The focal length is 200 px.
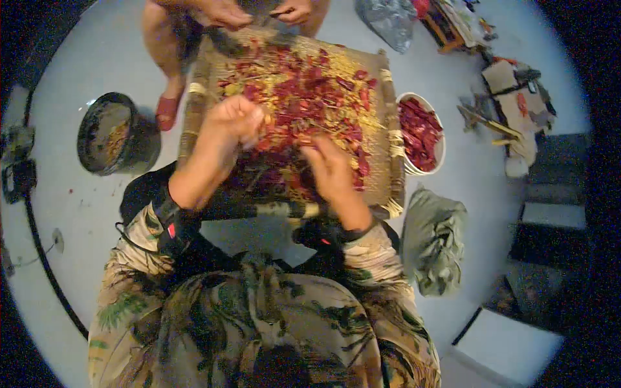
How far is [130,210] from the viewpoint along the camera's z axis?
22.1 cm

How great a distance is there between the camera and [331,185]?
12.09 inches

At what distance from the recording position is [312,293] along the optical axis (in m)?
0.242

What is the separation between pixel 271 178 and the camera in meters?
0.439

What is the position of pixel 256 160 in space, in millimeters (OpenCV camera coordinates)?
(-90, -69, 426)

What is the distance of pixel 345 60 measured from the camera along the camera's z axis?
0.549 m

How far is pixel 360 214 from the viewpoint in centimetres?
31.9

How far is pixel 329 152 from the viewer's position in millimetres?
306

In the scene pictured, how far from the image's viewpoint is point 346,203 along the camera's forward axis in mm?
311

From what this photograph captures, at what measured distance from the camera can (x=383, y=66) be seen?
0.603 metres
